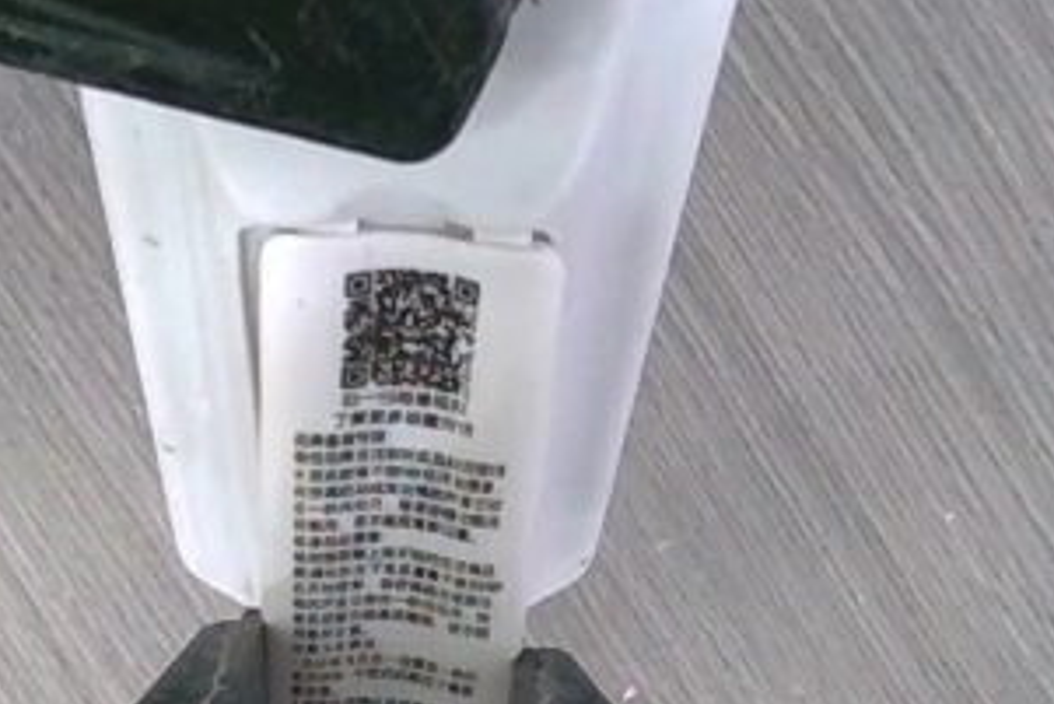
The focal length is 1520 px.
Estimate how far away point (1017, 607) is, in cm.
32.9
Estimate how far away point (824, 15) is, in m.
0.318
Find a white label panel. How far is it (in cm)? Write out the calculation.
Location: (400, 460)
Edge pixels: (264, 511), (534, 511)
Size in the image = 534 - 264 = 270 px
True size: about 2.3 cm
Depth = focal length * true size / size in the image = 1520 * 2.3 / 270 = 12.9 cm
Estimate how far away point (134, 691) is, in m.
0.323
